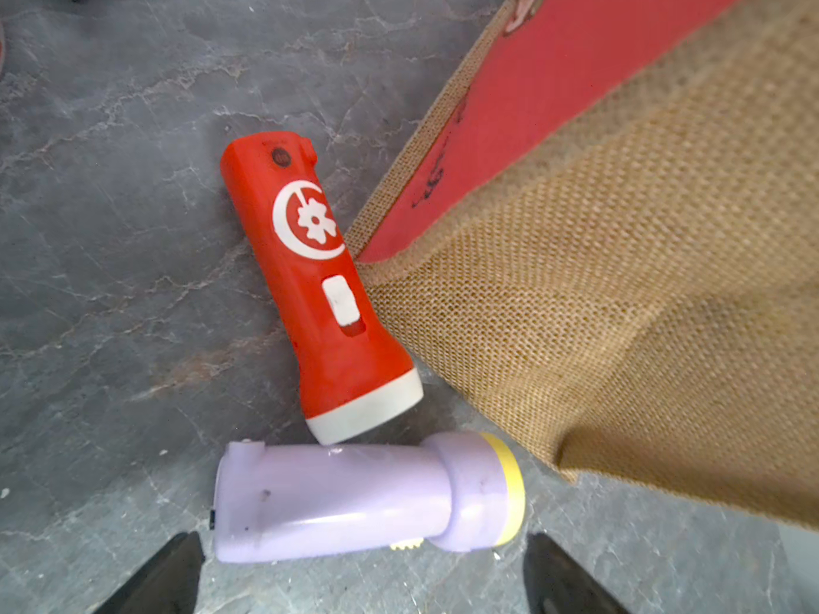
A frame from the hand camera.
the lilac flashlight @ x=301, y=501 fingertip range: 0.05 m.
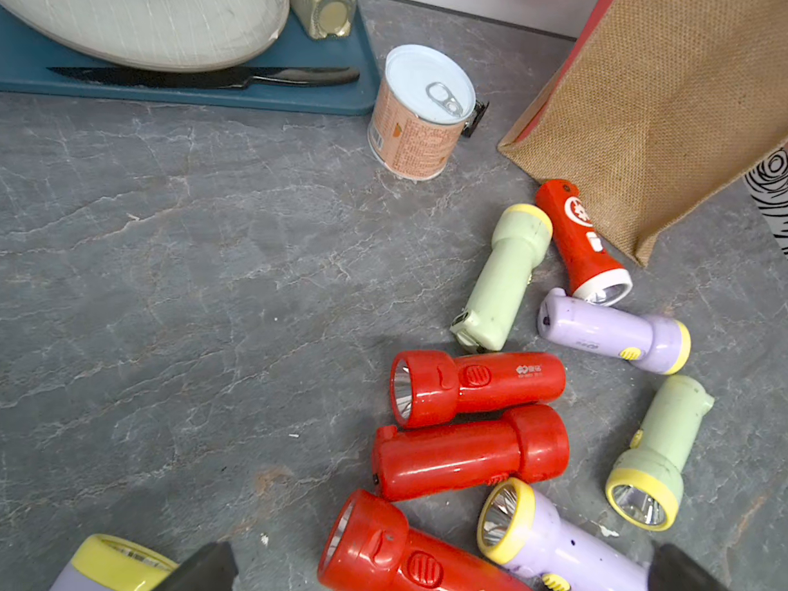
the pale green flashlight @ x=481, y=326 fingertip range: 0.21 m.
